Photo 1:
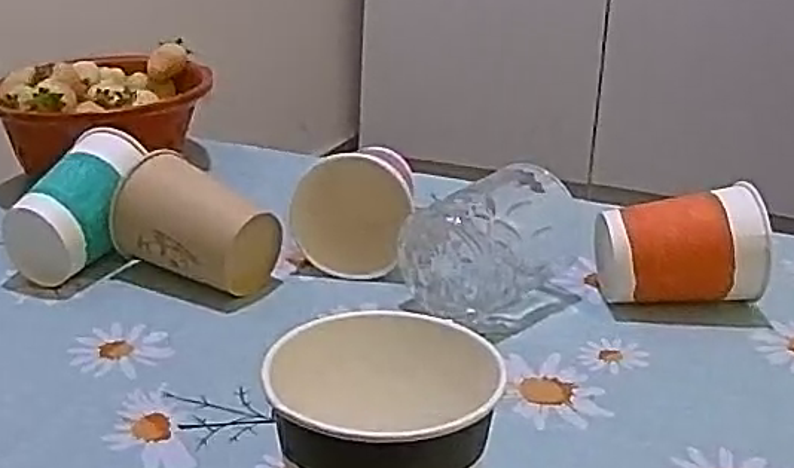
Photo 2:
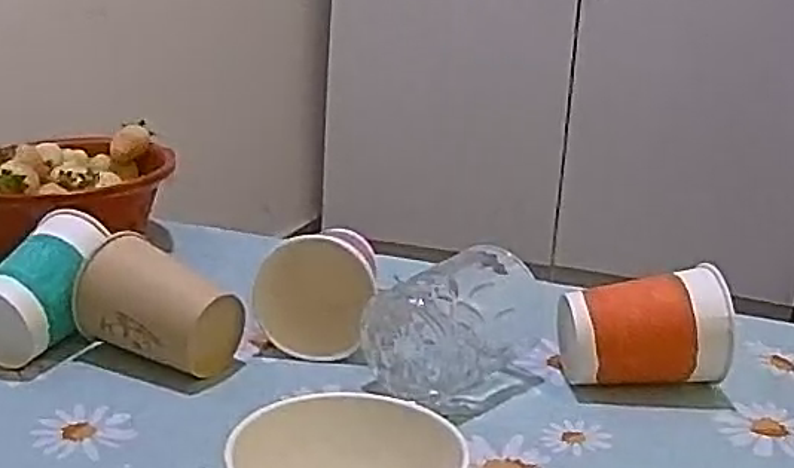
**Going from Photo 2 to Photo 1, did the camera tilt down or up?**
Down.

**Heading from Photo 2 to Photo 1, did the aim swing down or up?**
Down.

